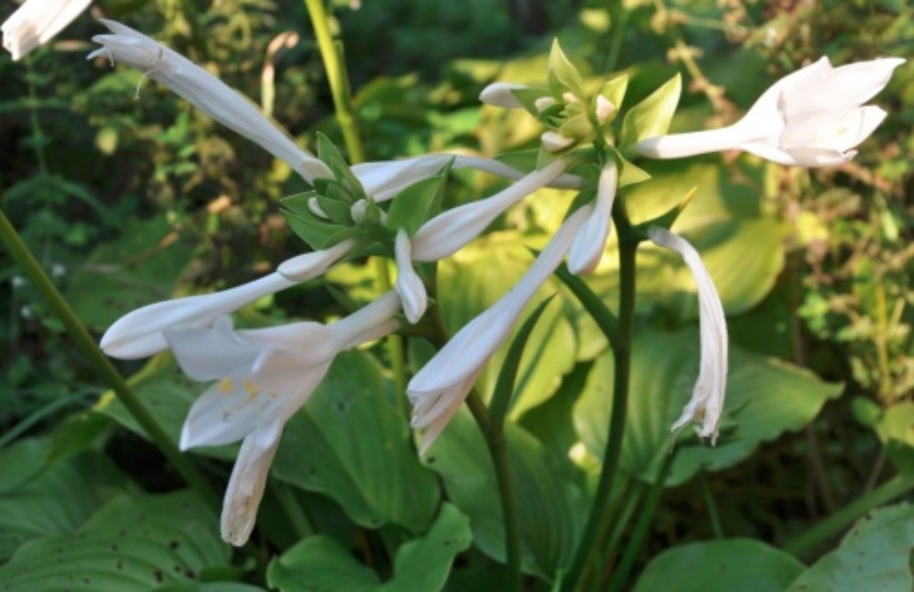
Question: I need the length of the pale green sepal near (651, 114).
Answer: 4.7 centimetres.

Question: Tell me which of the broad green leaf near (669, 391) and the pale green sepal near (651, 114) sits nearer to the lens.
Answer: The pale green sepal.

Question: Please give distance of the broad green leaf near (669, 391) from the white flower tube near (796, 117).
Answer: 34.6 centimetres.

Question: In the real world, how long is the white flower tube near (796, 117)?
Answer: 9.8 centimetres.

